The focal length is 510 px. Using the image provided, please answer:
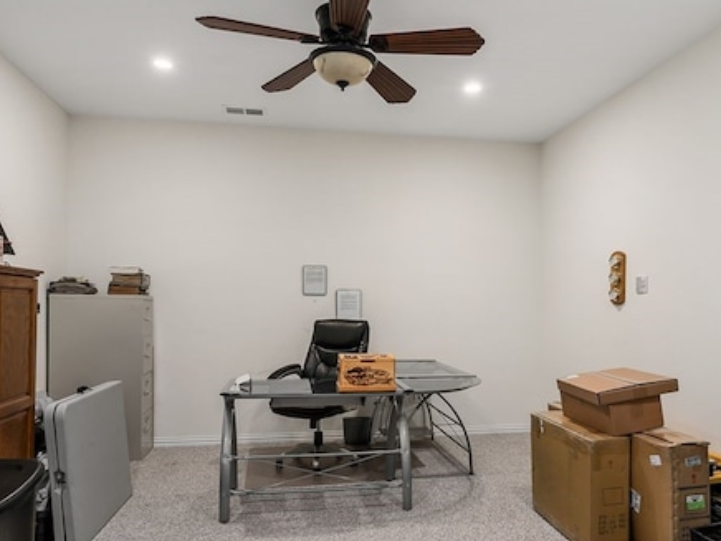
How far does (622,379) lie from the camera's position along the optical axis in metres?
2.67

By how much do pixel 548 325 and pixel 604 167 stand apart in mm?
1617

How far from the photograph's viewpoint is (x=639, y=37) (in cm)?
309

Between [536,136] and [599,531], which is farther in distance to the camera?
[536,136]

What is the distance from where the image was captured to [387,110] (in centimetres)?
435

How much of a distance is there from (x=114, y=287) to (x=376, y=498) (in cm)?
273

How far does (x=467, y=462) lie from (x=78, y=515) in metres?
2.68

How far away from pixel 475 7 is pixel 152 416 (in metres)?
4.05

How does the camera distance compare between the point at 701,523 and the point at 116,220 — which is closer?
the point at 701,523

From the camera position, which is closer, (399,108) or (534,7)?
(534,7)

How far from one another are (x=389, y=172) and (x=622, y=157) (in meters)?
2.06

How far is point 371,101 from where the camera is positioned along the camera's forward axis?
417cm

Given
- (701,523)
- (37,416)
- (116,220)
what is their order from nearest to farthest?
(701,523) → (37,416) → (116,220)

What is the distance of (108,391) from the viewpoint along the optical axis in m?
3.31

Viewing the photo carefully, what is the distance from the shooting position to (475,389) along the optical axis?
194 inches

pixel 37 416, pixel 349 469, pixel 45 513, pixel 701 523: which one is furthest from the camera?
pixel 349 469

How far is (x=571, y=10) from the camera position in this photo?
2849 mm

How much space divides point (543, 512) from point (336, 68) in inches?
107

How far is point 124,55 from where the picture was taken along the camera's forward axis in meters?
3.51

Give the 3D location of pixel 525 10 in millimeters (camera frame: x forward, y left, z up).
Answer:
(2873, -921, 1439)

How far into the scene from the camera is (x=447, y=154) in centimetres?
504

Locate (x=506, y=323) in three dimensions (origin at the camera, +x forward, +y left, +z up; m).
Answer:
(5.03, -1.47, -0.53)

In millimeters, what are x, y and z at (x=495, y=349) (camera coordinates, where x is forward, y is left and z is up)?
(5001, -1350, -793)
